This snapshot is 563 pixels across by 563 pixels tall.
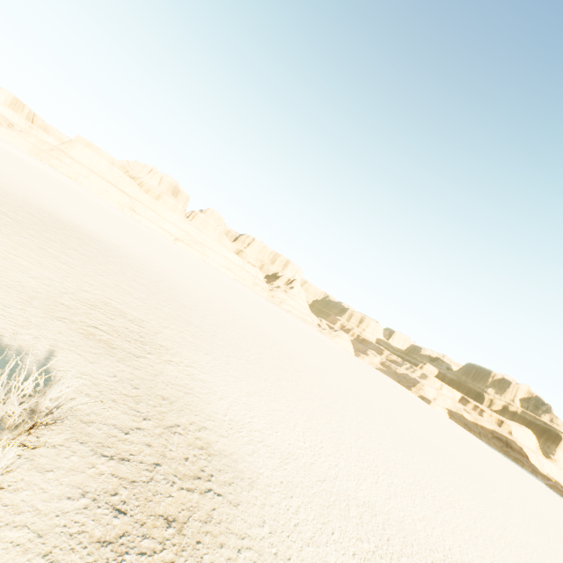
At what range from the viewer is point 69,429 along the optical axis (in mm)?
5395

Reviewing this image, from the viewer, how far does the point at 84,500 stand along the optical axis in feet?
14.4

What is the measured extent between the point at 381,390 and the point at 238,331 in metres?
34.0

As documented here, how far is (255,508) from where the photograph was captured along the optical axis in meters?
6.31

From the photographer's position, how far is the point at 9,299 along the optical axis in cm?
823

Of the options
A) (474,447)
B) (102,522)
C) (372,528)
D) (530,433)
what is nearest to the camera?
(102,522)

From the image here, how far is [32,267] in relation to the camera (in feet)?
36.6

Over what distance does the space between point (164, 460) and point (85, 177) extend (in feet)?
286

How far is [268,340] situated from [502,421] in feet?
279

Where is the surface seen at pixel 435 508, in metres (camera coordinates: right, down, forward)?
(6.82, 10.11, 12.52)

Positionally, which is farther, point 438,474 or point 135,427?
point 438,474

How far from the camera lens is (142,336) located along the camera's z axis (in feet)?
36.9

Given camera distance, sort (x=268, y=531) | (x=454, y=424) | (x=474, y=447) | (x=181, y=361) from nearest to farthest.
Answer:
1. (x=268, y=531)
2. (x=181, y=361)
3. (x=474, y=447)
4. (x=454, y=424)

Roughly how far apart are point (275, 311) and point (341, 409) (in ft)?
182

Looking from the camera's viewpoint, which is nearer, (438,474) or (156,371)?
(156,371)

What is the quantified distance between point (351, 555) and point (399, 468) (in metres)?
9.89

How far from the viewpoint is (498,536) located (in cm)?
1408

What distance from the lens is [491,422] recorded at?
3036 inches

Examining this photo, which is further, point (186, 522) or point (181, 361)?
point (181, 361)

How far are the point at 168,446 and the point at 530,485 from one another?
6620cm

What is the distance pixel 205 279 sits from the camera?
45.9 meters

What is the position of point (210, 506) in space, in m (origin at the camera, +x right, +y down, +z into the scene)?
(-1.43, 4.53, 5.68)

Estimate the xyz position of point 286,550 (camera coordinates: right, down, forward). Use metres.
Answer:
(0.10, 5.50, 5.76)
